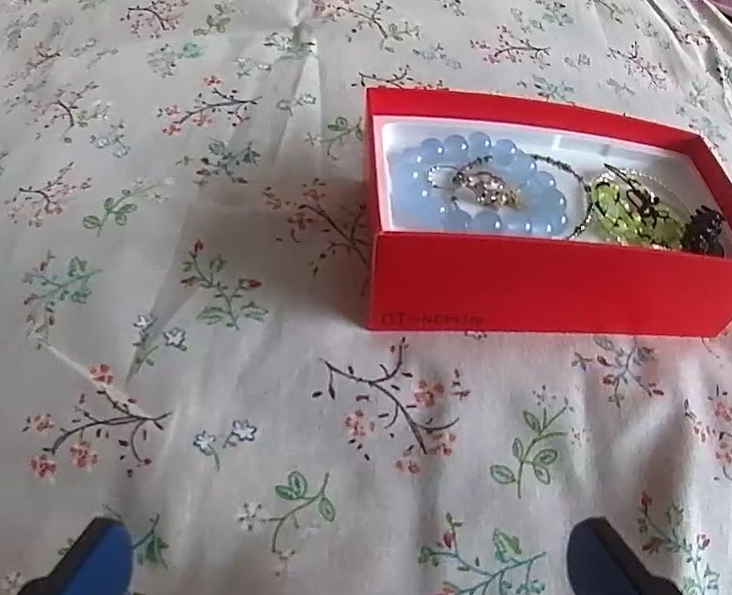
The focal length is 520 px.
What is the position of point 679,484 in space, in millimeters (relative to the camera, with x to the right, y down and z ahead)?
(126, 69, 169)

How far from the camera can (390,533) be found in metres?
0.16

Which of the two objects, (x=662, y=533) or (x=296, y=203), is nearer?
(x=662, y=533)

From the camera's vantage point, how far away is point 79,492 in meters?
0.16

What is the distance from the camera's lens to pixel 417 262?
6.94 inches

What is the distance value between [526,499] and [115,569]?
140 millimetres

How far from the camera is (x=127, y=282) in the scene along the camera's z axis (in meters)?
0.21

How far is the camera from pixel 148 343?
19.5 cm

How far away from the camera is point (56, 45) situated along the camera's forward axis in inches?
13.60

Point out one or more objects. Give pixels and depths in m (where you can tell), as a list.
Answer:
- red box (552, 291): 0.190 m
- pale blue bead bracelet (456, 184)

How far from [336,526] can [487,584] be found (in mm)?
56

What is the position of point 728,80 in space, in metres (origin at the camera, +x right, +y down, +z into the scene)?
(0.317, -0.206, 0.349)

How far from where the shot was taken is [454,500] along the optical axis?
0.17m

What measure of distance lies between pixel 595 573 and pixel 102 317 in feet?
0.66

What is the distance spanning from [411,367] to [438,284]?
0.114 feet

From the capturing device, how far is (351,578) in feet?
0.49

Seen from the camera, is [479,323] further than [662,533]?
Yes

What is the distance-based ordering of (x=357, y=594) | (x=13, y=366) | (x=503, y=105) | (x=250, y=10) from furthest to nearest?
1. (x=250, y=10)
2. (x=503, y=105)
3. (x=13, y=366)
4. (x=357, y=594)
